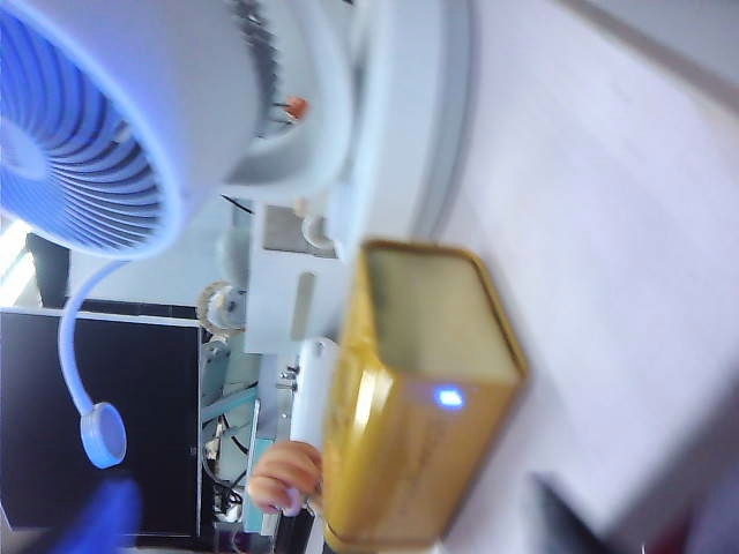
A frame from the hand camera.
Input: The surface at x=37, y=144 or the surface at x=641, y=491, which one's closer?
Output: The surface at x=641, y=491.
Input: What's the as-the-crow-flies distance from the surface at x=6, y=89 to the surface at x=159, y=157? No need to be exact. Write numbers in words.
Output: Eight centimetres.
Input: Distance of the surface at x=564, y=270 from the lens? No need to be exact. Write numbers in words.
Output: Eighteen centimetres.
Input: For the log: distance between the surface at x=86, y=246 and the surface at x=641, y=491? No need to be exact. Write numbers in words.
Output: Thirty-four centimetres.
Input: Can you tell if the surface at x=159, y=157 is closer to the camera than the surface at x=360, y=37?
Output: Yes.
